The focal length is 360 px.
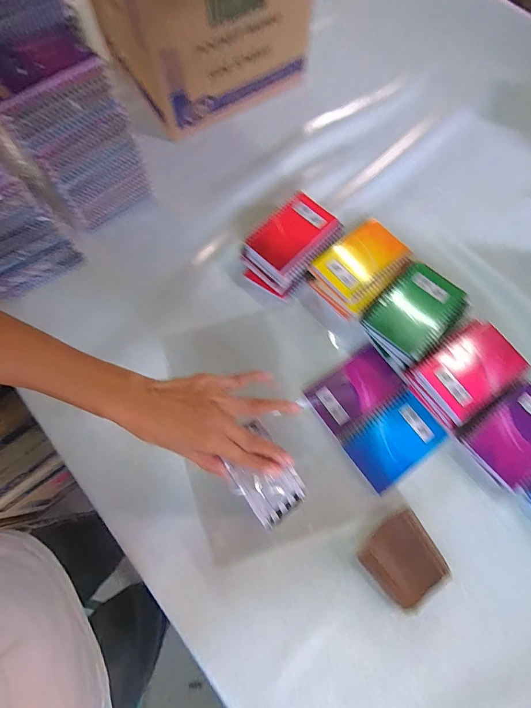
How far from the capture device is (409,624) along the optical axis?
42.9 centimetres

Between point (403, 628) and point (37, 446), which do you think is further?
point (37, 446)

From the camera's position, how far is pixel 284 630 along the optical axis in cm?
42.8

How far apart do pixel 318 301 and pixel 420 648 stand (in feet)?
1.500

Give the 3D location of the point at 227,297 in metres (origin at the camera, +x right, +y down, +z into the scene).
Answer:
(-0.060, -0.090, 0.566)

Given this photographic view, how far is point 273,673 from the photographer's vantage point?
0.416 metres

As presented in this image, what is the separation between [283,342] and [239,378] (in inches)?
8.10

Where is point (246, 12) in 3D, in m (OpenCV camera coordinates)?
(-0.028, -0.517, 0.542)

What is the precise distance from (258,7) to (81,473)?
738 mm

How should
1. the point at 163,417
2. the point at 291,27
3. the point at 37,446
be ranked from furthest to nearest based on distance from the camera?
the point at 37,446
the point at 291,27
the point at 163,417

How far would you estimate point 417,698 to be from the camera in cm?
41.0

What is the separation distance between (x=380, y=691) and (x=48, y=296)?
69.8cm

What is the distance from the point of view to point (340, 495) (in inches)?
18.82

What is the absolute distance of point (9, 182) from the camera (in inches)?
16.88

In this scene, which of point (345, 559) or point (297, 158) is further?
point (297, 158)

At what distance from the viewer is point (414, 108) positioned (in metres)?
0.721

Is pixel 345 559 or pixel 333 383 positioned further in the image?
pixel 333 383

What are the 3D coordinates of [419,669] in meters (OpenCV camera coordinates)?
(0.180, 0.368, 0.417)

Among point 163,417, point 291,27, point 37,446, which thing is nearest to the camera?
point 163,417

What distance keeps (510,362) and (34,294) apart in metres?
0.713

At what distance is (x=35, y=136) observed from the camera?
1.429 feet

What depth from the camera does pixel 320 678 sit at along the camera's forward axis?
0.417m

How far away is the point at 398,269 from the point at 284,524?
1.298 feet
